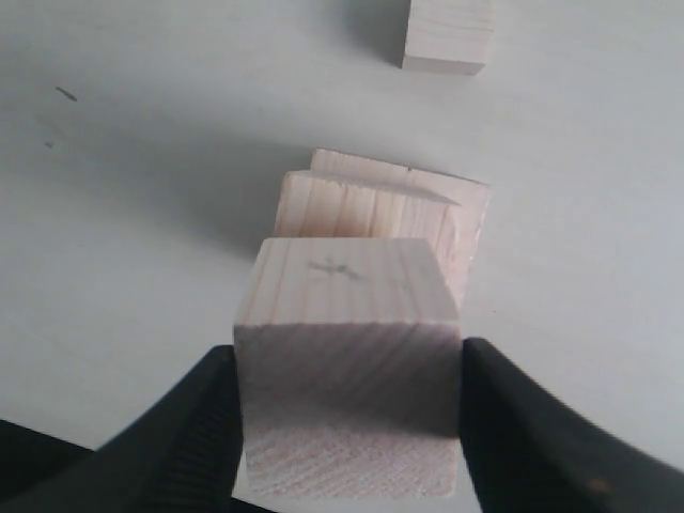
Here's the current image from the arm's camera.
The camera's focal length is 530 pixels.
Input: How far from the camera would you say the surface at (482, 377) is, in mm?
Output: Roughly 104 mm.
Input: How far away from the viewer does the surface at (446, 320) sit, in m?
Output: About 0.112 m.
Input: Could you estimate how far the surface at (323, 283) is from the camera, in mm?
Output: Close to 125 mm.
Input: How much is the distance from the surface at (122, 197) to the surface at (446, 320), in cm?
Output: The distance is about 26.7 cm.
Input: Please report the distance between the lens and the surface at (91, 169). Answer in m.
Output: The camera is 0.324 m from the surface at (91, 169).
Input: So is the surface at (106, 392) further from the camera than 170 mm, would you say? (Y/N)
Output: Y.
